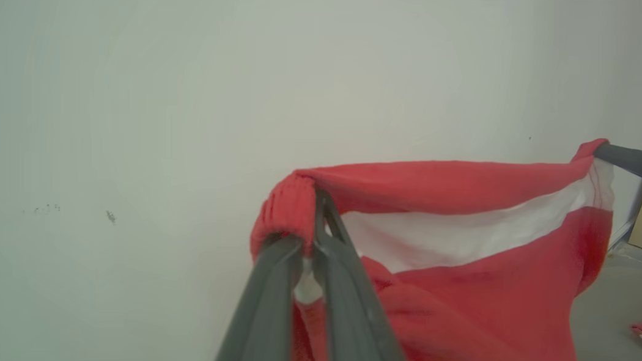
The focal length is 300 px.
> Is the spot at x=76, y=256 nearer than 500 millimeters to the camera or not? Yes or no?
Yes.
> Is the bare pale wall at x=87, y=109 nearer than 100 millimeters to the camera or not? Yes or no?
No.
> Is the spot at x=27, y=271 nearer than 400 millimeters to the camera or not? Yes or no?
Yes.
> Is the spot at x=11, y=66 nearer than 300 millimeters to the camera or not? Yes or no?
Yes.
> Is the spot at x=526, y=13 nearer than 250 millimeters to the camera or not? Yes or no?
No.
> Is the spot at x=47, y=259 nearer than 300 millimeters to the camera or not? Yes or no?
Yes.
